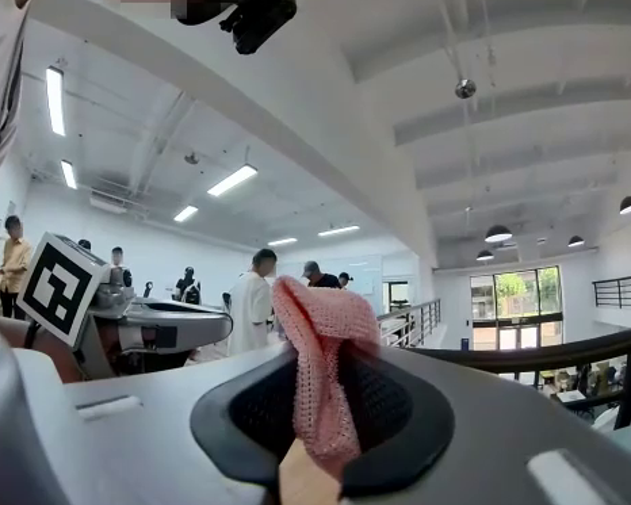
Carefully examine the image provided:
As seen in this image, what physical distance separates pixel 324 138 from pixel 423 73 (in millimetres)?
2011

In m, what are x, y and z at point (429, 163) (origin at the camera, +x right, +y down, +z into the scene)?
(2.350, -1.820, 3.623)

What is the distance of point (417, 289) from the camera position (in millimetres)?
4988

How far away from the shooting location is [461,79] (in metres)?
1.264

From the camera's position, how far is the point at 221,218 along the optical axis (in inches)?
249.11

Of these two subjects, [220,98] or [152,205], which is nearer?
[220,98]

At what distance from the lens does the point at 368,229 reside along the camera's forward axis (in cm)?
614.3

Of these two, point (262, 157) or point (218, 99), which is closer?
point (218, 99)

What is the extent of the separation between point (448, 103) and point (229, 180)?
361.5cm

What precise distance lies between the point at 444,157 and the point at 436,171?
1.503 feet

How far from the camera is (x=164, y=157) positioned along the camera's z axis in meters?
3.410

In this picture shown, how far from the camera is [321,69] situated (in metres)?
1.422

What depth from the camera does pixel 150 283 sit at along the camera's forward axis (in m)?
4.141

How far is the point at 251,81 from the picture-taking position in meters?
0.887

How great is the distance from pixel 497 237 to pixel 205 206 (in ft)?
23.766

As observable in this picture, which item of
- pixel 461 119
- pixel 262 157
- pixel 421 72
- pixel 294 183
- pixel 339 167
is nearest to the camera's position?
pixel 339 167

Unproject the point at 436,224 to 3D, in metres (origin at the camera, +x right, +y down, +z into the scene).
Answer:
(3.778, -0.850, 5.754)

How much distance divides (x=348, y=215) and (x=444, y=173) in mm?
2954

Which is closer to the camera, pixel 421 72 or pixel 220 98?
pixel 220 98

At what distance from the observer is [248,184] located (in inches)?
180.34

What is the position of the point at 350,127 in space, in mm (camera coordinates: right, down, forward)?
(333, -1228, 1794)

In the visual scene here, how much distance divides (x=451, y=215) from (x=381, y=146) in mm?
4105

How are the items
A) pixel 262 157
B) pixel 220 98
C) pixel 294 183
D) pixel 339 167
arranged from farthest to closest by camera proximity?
pixel 294 183 → pixel 262 157 → pixel 339 167 → pixel 220 98
